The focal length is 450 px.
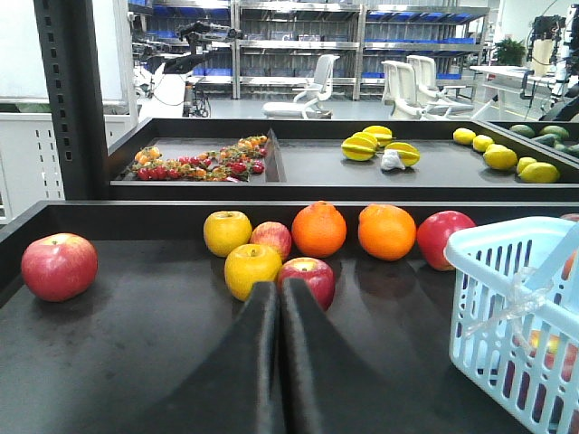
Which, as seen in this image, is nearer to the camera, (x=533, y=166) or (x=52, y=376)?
(x=52, y=376)

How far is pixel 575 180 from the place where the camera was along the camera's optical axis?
1087 mm

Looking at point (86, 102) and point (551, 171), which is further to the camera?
point (551, 171)

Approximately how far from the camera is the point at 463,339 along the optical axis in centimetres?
48.2

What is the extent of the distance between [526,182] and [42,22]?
1.144m

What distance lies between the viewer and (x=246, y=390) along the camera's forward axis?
0.223ft

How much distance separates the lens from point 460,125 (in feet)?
5.256

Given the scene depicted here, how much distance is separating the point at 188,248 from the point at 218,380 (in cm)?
74.5

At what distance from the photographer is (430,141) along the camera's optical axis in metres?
1.610

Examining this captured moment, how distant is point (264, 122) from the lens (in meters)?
1.574

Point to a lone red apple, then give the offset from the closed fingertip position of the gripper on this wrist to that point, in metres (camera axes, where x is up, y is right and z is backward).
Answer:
(59, 266), offset (-0.062, -0.289, -0.469)

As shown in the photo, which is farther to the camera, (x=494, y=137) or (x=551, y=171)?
(x=494, y=137)

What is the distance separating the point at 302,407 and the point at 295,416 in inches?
0.57

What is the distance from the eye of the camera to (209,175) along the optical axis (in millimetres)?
1106

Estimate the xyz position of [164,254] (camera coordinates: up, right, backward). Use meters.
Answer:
(-0.100, -0.199, -0.773)

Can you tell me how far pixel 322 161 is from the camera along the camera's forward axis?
1.345 m

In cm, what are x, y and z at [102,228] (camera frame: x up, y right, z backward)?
(-5.7, -31.9, -81.1)

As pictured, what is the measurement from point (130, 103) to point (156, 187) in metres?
0.647
